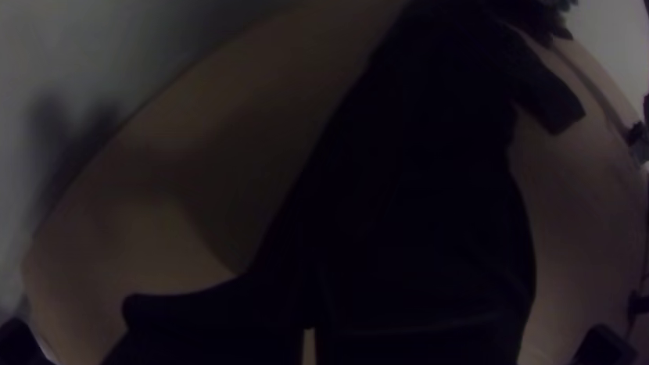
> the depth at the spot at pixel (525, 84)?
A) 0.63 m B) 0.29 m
B) 0.29 m
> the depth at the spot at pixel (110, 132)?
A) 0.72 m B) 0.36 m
B) 0.36 m
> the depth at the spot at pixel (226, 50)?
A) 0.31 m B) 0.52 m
A) 0.31 m
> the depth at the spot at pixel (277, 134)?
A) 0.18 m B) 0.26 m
B) 0.26 m
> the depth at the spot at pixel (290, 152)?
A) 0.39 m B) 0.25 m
B) 0.25 m
